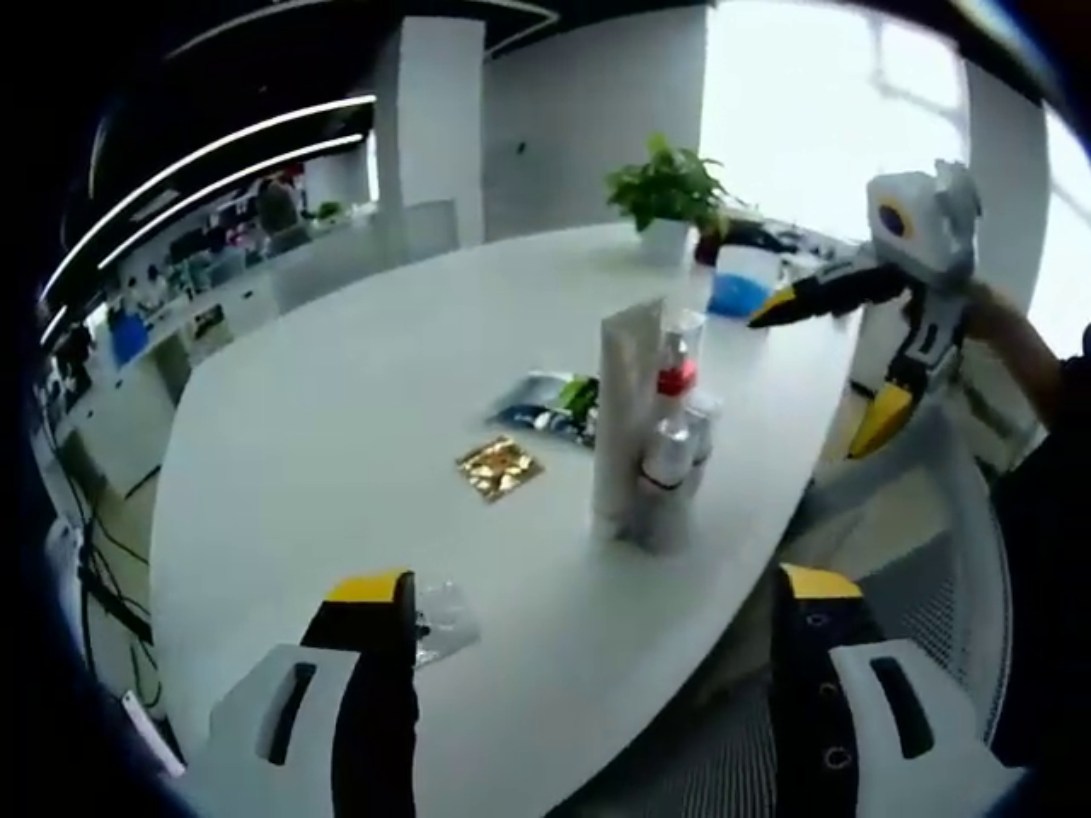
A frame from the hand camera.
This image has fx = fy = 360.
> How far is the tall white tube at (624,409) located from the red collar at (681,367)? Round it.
6 cm
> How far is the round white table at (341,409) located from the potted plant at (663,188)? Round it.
93 cm
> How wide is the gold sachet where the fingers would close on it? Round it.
6 cm
